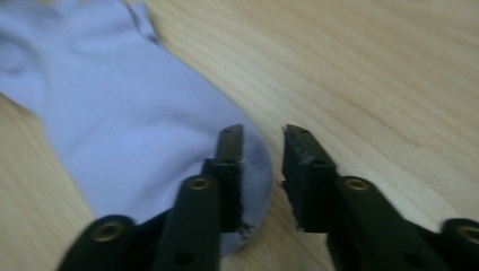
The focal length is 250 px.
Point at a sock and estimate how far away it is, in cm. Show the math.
Position in the image: (133, 115)
Opposite edges: (63, 164), (190, 68)
Size in pixels = sqrt((190 - 63)**2 + (164 - 68)**2) = 159 px
Real size ~ 7.5 cm
Distance from the camera = focal length * real size / size in pixels = 250 * 7.5 / 159 = 11.8 cm
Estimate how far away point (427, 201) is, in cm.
12.4
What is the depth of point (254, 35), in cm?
15.5
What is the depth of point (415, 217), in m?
0.122
